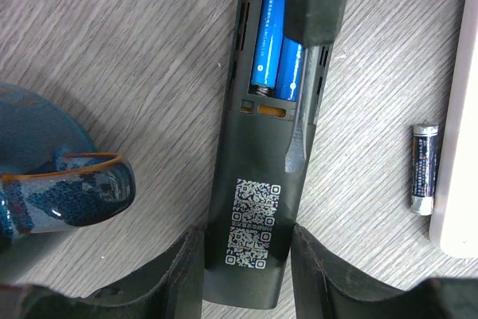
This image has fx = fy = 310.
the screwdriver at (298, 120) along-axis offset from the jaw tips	21 mm.
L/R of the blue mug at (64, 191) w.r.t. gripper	Left.
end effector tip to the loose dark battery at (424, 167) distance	86 mm.
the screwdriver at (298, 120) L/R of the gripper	Right.
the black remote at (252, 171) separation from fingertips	33 mm.
